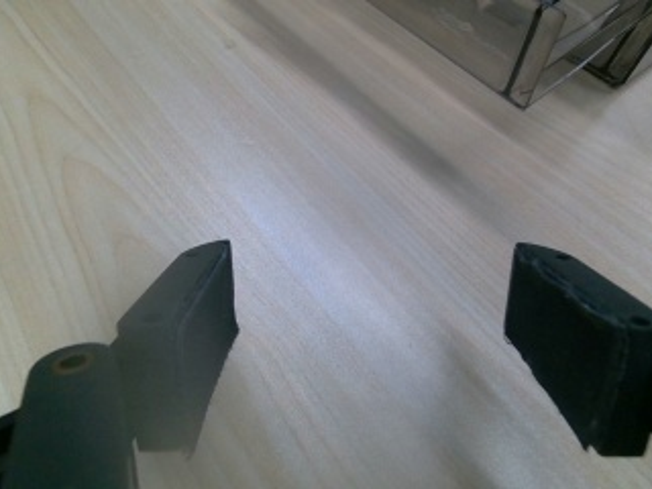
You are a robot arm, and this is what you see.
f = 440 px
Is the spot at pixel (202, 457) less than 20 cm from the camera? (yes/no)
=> yes
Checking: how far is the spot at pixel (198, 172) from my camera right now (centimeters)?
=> roughly 15.6 cm
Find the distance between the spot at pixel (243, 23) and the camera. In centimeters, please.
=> roughly 19.7 cm
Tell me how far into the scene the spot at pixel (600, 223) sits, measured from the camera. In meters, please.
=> roughly 0.143 m
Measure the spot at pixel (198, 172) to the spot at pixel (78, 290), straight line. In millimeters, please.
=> roughly 54 mm
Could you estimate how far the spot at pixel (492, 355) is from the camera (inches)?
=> roughly 4.8 in
